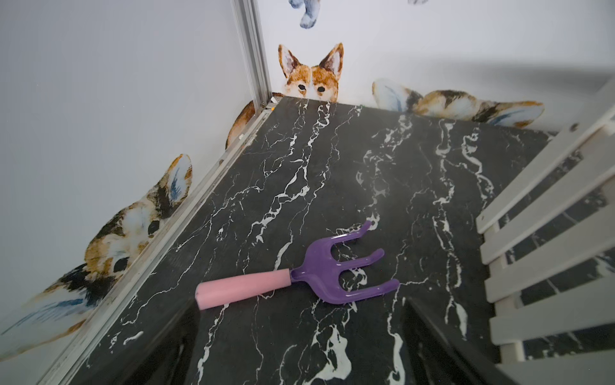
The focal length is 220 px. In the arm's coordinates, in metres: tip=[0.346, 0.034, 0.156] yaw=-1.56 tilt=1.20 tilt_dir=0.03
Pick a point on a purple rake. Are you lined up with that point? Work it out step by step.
Purple rake: pixel (299, 277)
Spot straight below the gripper: (308, 355)
Gap right in the picture: about -0.007 m
Gap up in the picture: about 0.065 m
Picture right, in the arm's axes = (cos(yaw), sin(yaw)) = (cos(-1.56), sin(-1.56)) = (0.011, -1.000)
Picture up, in the arm's axes = (-sin(yaw), cos(yaw)) = (1.000, 0.011)
Move = gap right * picture right + gap up * picture up = -0.007 * (0.011, -1.000) + 0.065 * (1.000, 0.011) = (0.065, 0.008) m
Target = tip + move = (0.346, 0.034) + (0.065, 0.008) = (0.411, 0.042) m
Distance to move = sqrt(0.065^2 + 0.008^2) = 0.065 m
Lined up (within 0.02 m)? 0.065 >= 0.02, so no
